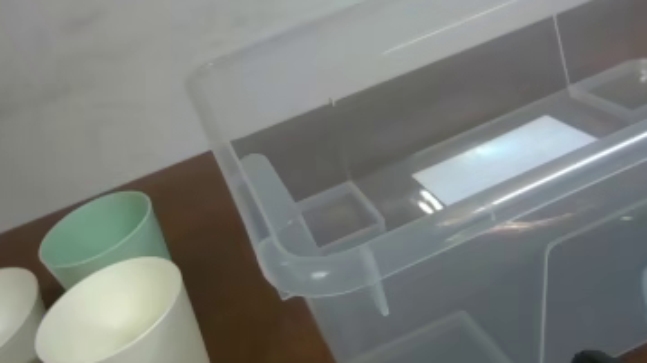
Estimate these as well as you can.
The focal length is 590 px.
In this picture, how far from the camera is the spot at (337, 195)? Report lengths in m. No need to be exact. Number only.
0.47
Measure the straight-line distance from the spot at (337, 195) to the spot at (515, 214). Report lengths in m. No need to be exact. Number only.
0.29
How far away does the spot at (340, 230) sit from the point where this was shot? Report lengths in m. No need to be exact. Number only.
0.43
